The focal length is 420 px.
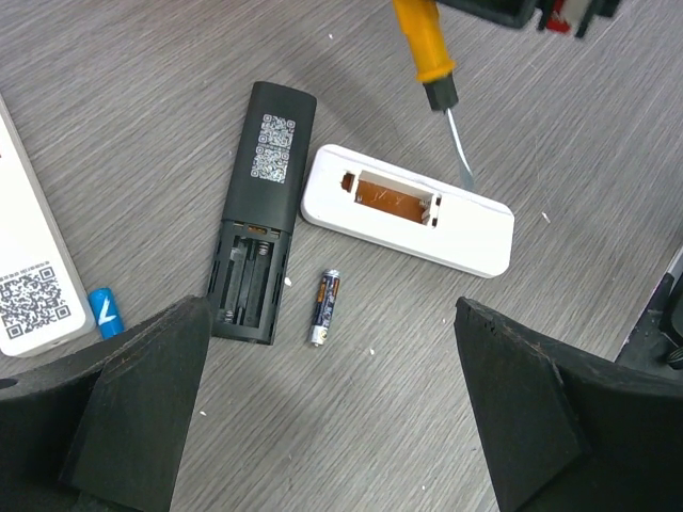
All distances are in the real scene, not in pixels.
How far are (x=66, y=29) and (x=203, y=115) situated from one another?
9.2 centimetres

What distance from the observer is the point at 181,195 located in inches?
9.17

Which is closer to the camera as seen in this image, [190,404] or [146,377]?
[146,377]

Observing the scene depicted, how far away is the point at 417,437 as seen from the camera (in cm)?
23.1

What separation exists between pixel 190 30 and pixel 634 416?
11.57 inches

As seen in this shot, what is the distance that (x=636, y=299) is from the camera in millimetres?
292

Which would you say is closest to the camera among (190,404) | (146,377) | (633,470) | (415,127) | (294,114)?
(633,470)

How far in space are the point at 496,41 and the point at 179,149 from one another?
251mm

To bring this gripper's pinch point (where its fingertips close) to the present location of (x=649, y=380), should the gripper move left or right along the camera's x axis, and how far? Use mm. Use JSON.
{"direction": "right", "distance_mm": 60}

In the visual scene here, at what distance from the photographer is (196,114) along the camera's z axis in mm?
247

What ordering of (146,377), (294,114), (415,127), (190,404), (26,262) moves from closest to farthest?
(146,377) → (190,404) → (26,262) → (294,114) → (415,127)

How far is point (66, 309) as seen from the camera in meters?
0.19

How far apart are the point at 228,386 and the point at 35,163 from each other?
0.15m

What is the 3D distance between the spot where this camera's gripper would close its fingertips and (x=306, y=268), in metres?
0.09

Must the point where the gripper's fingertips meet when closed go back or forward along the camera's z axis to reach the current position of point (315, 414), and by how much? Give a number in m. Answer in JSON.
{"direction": "forward", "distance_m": 0.072}

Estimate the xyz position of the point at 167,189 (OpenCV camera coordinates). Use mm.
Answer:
(-98, -38, 232)

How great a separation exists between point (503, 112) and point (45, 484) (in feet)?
1.06

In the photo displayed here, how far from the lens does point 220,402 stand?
0.694 ft

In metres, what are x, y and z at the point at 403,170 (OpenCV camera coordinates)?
(0.037, -0.053, 0.254)

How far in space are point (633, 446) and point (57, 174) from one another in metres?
0.26

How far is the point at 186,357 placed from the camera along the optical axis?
12.5 centimetres

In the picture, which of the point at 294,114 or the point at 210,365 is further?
the point at 294,114

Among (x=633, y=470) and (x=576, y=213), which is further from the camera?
(x=576, y=213)

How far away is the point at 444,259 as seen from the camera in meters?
0.25

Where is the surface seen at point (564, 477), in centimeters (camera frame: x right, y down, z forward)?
(4.3, 4.2, 8.0)

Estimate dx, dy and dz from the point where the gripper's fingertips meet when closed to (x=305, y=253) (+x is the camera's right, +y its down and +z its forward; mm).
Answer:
(-18, -21, 93)

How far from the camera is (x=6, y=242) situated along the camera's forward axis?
0.19 m
